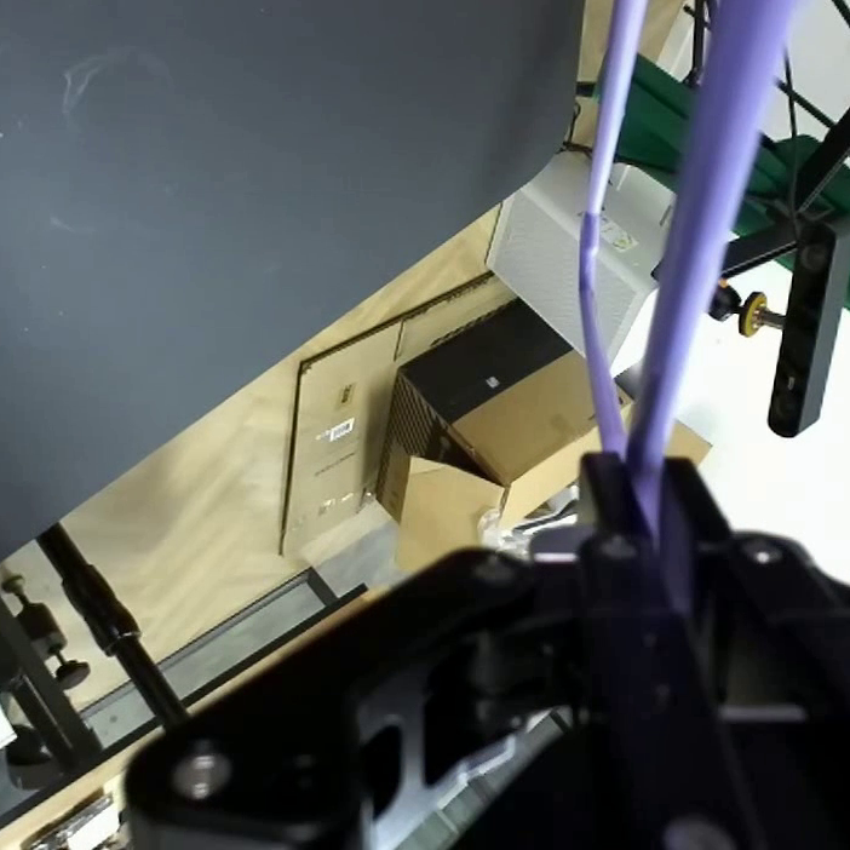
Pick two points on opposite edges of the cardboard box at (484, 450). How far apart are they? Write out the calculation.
Physical span ≈ 55.8 cm
Opposite edges: (425, 353), (524, 517)
Span in the image = √((524 − 425)² + (517 − 353)²) = 192 px
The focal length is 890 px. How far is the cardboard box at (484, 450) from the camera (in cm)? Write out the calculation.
Depth = focal length × physical span ÷ span in the image = 890 × 55.8 ÷ 192 = 258.7 cm
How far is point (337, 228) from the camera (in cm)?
65.4
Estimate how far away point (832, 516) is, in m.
2.567
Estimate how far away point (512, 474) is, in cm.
243.0
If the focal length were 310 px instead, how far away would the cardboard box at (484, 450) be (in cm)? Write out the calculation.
Depth = focal length × physical span ÷ span in the image = 310 × 55.8 ÷ 192 = 90.1 cm
